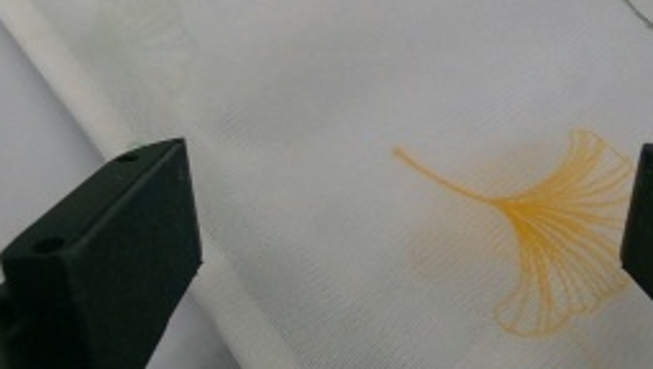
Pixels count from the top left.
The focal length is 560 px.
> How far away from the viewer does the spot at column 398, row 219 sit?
Roughly 5.3 inches.
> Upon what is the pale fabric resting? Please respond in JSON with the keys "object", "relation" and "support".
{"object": "pale fabric", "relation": "on", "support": "light-coloured surface"}
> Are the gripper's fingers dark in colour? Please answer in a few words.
Yes, they are dark.
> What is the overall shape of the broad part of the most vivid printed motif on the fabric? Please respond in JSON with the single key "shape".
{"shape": "fan"}
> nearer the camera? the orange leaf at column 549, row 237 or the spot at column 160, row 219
The spot at column 160, row 219.
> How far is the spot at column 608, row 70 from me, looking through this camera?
Roughly 5.8 inches.
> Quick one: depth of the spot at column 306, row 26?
Roughly 6.4 inches.
